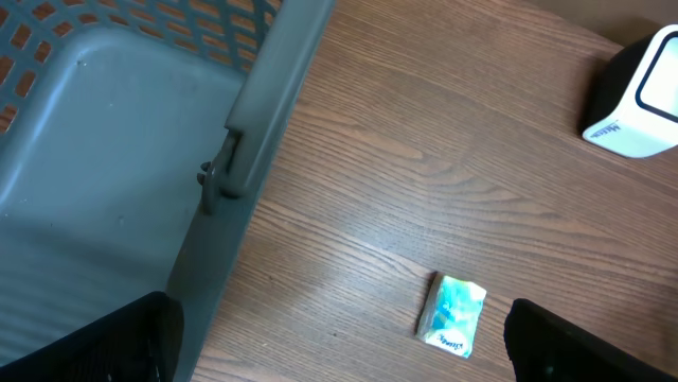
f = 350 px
Input: To aim at the grey basket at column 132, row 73, where should the TCP go, across and up or down, in metres?
Output: 0.230 m to the left / 0.024 m up
Input: Determine if the green packet is positioned left of the end effector.
Output: no
Input: Tell me the distance from the viewpoint to the grey basket. (Unit: metres)
Output: around 0.378 m
Input: How much more must the gripper move forward for its fingers to be level with the green packet, in metres?
Output: around 0.193 m
